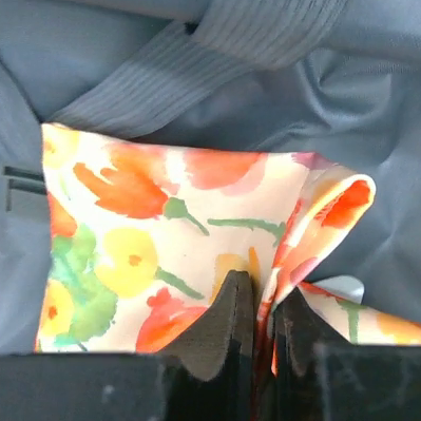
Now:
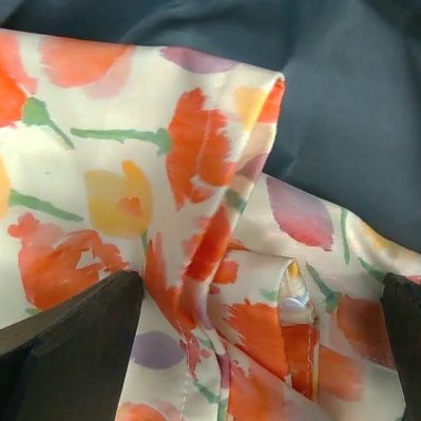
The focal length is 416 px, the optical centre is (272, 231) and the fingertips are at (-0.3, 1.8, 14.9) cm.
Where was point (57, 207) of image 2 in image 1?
[187, 284]
